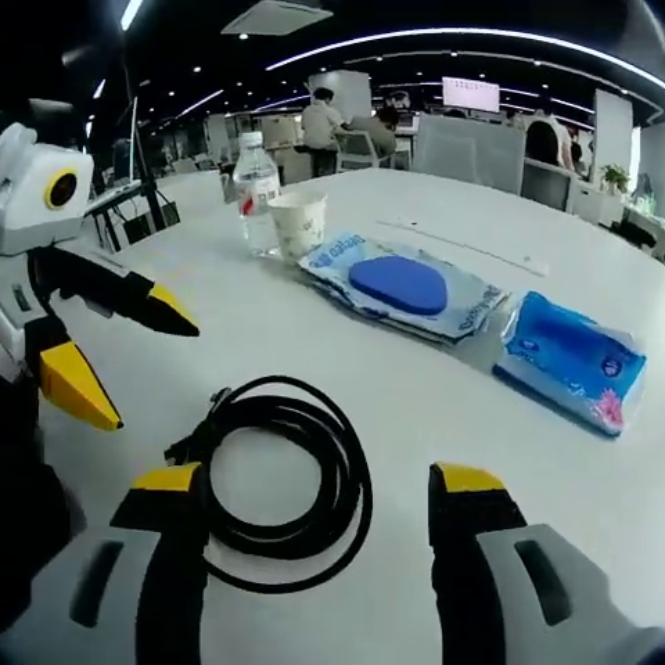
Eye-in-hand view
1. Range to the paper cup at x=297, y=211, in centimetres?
I'd say 31.4 cm.
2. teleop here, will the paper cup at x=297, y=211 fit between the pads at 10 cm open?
Yes
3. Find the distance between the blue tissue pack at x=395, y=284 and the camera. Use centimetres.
Looks like 29.0 cm.
